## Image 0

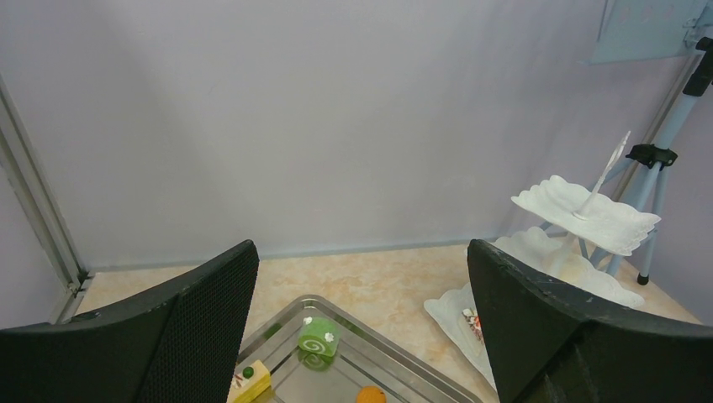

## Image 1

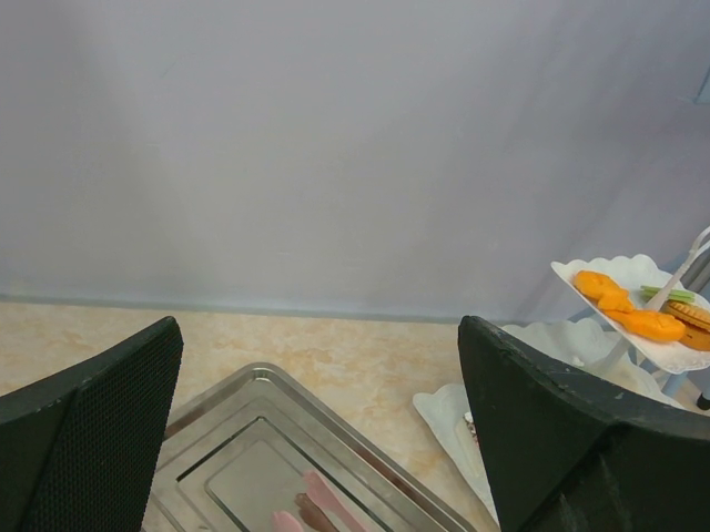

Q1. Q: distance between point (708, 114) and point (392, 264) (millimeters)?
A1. 499 mm

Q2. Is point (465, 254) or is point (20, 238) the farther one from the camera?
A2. point (465, 254)

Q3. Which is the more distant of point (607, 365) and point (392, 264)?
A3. point (392, 264)

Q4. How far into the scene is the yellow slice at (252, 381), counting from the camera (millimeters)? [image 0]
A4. 476 mm

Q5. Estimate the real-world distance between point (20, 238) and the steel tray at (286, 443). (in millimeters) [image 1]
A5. 440 mm

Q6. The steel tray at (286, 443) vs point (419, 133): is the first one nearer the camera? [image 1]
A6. yes

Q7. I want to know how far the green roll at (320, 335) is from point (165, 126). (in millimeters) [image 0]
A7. 407 mm

